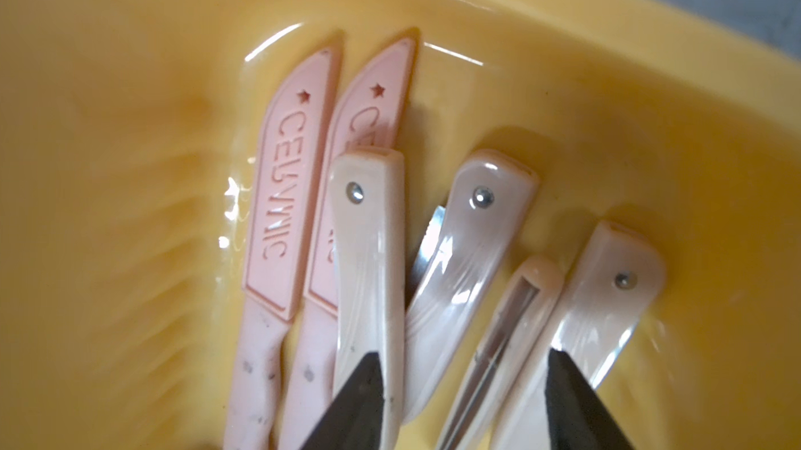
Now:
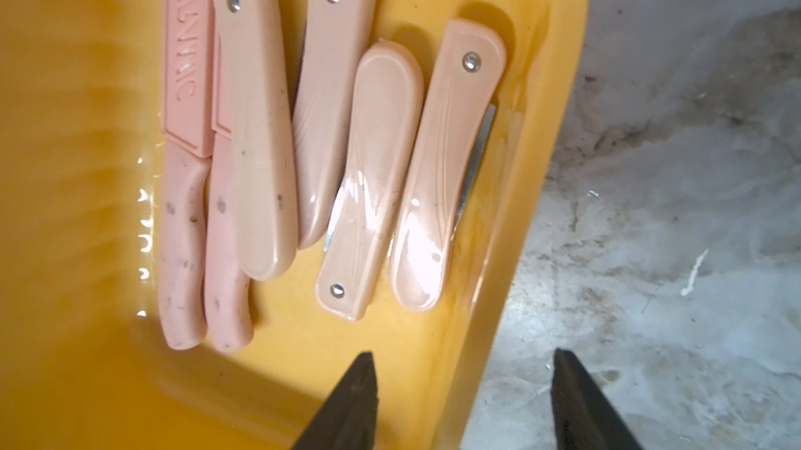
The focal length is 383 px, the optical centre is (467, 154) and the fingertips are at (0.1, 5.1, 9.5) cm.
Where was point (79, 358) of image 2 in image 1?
out of view
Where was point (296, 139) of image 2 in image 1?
[409, 331]
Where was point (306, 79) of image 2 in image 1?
[432, 278]
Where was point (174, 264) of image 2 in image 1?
[247, 418]
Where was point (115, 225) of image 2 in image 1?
[184, 365]
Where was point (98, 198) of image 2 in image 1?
[169, 348]
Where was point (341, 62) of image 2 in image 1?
[480, 269]
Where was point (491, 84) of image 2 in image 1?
[643, 302]
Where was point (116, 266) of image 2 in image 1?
[181, 403]
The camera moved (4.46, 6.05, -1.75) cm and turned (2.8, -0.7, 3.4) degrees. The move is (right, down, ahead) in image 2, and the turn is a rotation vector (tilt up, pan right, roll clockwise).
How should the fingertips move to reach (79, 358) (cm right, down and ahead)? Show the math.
In image 1: out of view, so can't triangulate
Estimated depth ≈ 15.2 cm
Right of the camera ≈ -15.4 cm
Down from the camera ≈ 7.6 cm
From the fingertips = (right, down, depth) − fingertips = (-15.4, 7.6, 15.2) − (0.1, 5.1, 9.5) = (-15.5, 2.5, 5.7) cm
Would closing now pinch that exact spot? no
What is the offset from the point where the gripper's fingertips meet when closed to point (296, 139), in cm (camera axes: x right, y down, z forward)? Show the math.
In image 1: (409, 331)
Lens distortion: small
Without the rotation = (409, 331) rotated by (-2.8, 0.7, -3.4) degrees = (424, 357)
Disparity in y = 357 − 139 = 218 px
Pixels from centre = 357 − 154 = 203 px
Depth = (focal length × move down − pixels from centre × move ahead) ÷ disparity = (383 × 6.05 − 203 × (-1.75)) ÷ 218 = (2317.15 − (-355.25)) ÷ 218 = 2672.4 ÷ 218 = 12.3 cm
Right of the camera = (x − centre x) × depth ÷ focal length = (296 − 467) × 12.3 ÷ 383 = -5.5 cm
Down from the camera = (y − centre y) × depth ÷ focal length = (139 − 154) × 12.3 ÷ 383 = -0.5 cm
From the fingertips = (right, down, depth) − fingertips = (-5.5, -0.5, 12.3) − (0.1, 5.1, 9.5) = (-5.6, -5.6, 2.8) cm
Would closing now pinch that exact spot? no
